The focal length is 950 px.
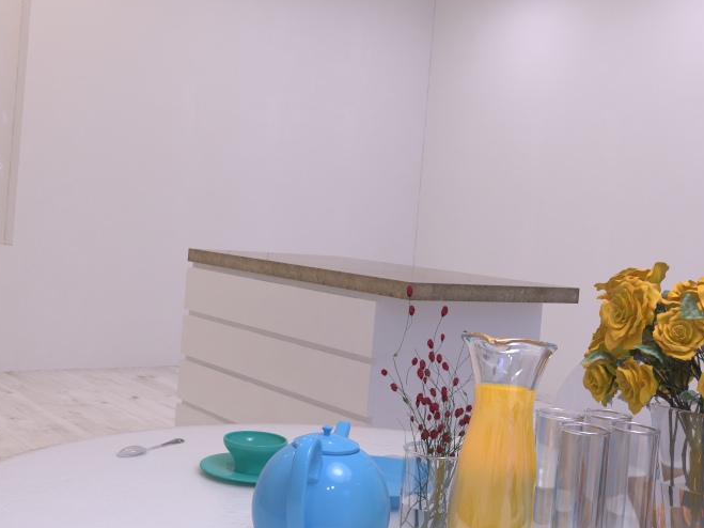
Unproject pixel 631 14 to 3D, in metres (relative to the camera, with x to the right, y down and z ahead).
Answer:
(1.64, -1.46, 5.56)

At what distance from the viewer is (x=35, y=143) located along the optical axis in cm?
518

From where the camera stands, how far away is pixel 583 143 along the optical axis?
229 inches

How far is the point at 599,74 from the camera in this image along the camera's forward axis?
5.73m

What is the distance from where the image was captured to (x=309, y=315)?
2.71m

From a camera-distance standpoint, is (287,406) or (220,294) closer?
(287,406)

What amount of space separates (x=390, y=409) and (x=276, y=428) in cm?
99

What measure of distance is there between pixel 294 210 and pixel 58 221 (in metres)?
1.61

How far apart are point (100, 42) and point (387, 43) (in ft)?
7.04

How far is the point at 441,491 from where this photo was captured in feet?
3.42

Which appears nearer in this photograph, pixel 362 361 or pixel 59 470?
pixel 59 470

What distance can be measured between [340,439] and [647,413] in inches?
33.5

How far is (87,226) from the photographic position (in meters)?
5.41

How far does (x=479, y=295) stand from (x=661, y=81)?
3390mm

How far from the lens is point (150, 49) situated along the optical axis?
5544 mm

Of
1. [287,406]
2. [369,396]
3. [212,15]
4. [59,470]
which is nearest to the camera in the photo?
[59,470]

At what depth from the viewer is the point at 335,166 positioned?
646cm

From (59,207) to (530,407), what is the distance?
482 cm

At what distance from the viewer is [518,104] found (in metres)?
6.23

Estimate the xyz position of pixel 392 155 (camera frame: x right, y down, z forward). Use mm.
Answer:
(290, -776, 6765)

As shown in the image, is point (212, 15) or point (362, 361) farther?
point (212, 15)

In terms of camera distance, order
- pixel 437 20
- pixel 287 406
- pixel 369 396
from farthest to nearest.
pixel 437 20, pixel 287 406, pixel 369 396

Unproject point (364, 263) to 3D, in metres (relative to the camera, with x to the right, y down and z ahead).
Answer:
(0.04, 0.00, 3.22)
